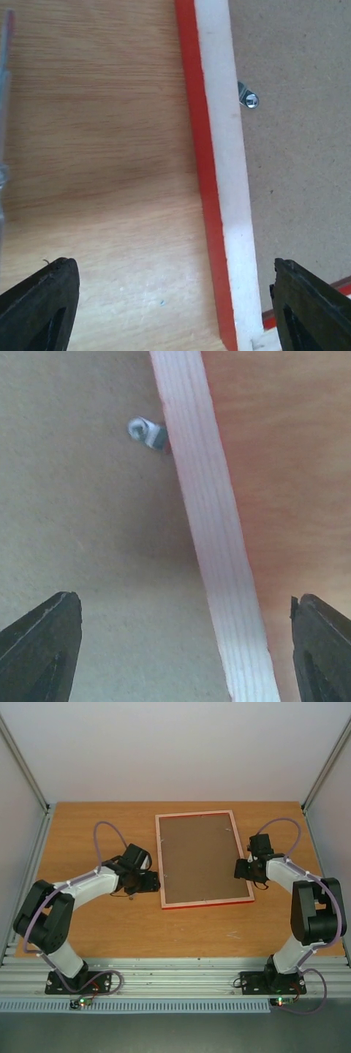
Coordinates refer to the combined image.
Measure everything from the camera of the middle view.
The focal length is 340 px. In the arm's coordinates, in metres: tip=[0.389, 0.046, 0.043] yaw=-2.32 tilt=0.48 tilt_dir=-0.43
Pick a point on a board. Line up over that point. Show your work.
Board: pixel (21, 459)
Going straight down, the gripper lands at: (198, 587)
Offset right in the picture ≈ -0.066 m
Offset up in the picture ≈ 0.046 m
Picture right, in the arm's axes = (cos(yaw), sin(yaw)) = (cos(-2.32), sin(-2.32)) = (-0.681, -0.732)
Picture up, in the arm's axes = (-sin(yaw), cos(yaw)) = (0.732, -0.681)
Move = offset right × picture right + offset up × picture up = -0.066 × (-0.681, -0.732) + 0.046 × (0.732, -0.681) = (0.079, 0.017) m
Goal = tip + move = (0.389, 0.046) + (0.079, 0.017) = (0.468, 0.063) m
Distance to move = √(0.079² + 0.017²) = 0.081 m
Already lined up (within 0.02 m)? 0.081 ≥ 0.02, so no
